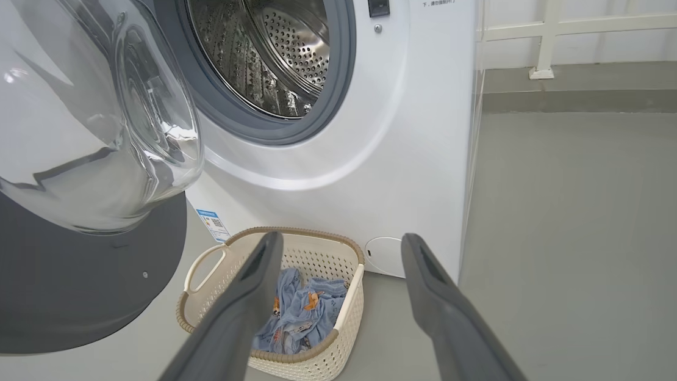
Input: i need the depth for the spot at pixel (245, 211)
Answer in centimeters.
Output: The spot at pixel (245, 211) lies at roughly 60.7 cm from the camera.
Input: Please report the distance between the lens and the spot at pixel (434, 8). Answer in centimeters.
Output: Relative to the camera, the spot at pixel (434, 8) sits at a depth of 26.9 cm.
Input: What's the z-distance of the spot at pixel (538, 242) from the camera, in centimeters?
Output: The spot at pixel (538, 242) sits 57.8 cm from the camera.
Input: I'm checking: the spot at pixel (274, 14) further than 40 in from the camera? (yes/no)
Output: No.
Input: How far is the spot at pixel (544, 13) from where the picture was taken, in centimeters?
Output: Seen from the camera, the spot at pixel (544, 13) lies at a depth of 85.7 cm.
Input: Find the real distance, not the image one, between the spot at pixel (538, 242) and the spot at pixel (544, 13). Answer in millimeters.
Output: The direct distance between the spot at pixel (538, 242) and the spot at pixel (544, 13) works out to 700 mm.
